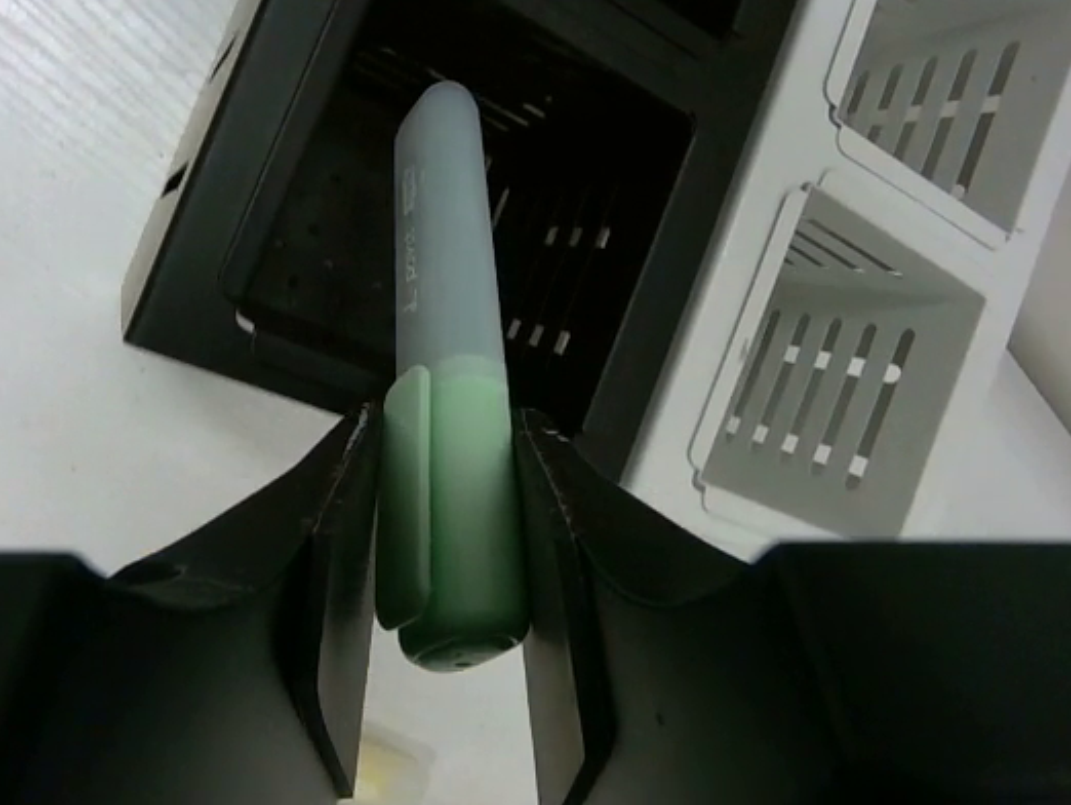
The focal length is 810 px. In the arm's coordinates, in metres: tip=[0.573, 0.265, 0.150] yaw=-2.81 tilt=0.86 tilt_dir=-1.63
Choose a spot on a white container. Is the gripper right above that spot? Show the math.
White container: pixel (946, 48)
Where the gripper would land: (444, 424)
Offset right in the image ≈ 0.192 m
Offset up in the image ≈ 0.095 m
Image right, in the arm's axes = (cos(yaw), sin(yaw)) = (cos(-2.81), sin(-2.81)) = (-0.946, -0.326)
Image up, in the arm's axes = (-sin(yaw), cos(yaw)) = (0.326, -0.946)
Move = offset right × image right + offset up × image up = 0.192 × (-0.946, -0.326) + 0.095 × (0.326, -0.946) = (-0.151, -0.152) m
Target = tip + move = (0.573, 0.265) + (-0.151, -0.152) = (0.422, 0.113) m
Distance to move = √((-0.151)² + (-0.152)²) = 0.214 m
Lined up (within 0.02 m)? 0.214 ≥ 0.02, so no
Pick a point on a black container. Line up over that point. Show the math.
Black container: pixel (612, 35)
Where the gripper would land: (444, 424)
Offset right in the image ≈ 0.041 m
Offset up in the image ≈ 0.076 m
Image right, in the arm's axes = (cos(yaw), sin(yaw)) = (cos(-2.81), sin(-2.81)) = (-0.946, -0.326)
Image up, in the arm's axes = (-sin(yaw), cos(yaw)) = (0.326, -0.946)
Move = offset right × image right + offset up × image up = 0.041 × (-0.946, -0.326) + 0.076 × (0.326, -0.946) = (-0.014, -0.085) m
Target = tip + move = (0.573, 0.265) + (-0.014, -0.085) = (0.559, 0.180) m
Distance to move = √((-0.014)² + (-0.085)²) = 0.086 m
Lined up before moving (within 0.02 m)? 0.086 ≥ 0.02, so no
